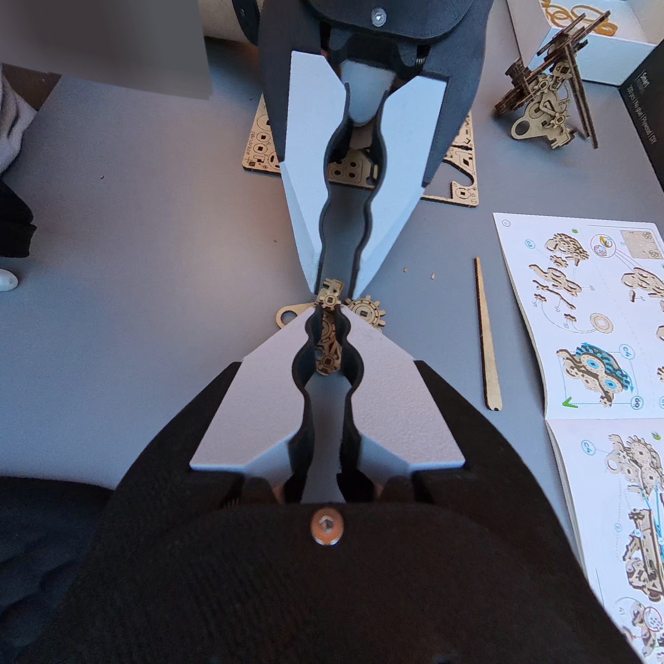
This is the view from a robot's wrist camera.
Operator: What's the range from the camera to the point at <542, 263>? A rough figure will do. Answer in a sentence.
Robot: The depth of the point at <542, 263> is 20cm.
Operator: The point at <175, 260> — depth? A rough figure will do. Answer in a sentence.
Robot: The estimated depth of the point at <175, 260> from the camera is 18cm.
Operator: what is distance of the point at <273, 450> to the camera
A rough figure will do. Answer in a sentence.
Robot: Along the camera's viewing axis, the point at <273, 450> is 7cm out.
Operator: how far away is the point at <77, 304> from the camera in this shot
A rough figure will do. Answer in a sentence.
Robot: Seen from the camera, the point at <77, 304> lies at a depth of 16cm.
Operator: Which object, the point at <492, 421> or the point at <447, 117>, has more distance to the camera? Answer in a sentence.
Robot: Of the two, the point at <492, 421> and the point at <447, 117>, the farther is the point at <492, 421>.
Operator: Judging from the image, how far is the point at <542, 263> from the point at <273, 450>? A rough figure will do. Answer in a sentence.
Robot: The vector from the point at <542, 263> to the point at <273, 450> has a length of 23cm.
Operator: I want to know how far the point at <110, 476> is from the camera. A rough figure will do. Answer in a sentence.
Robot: Seen from the camera, the point at <110, 476> lies at a depth of 14cm.
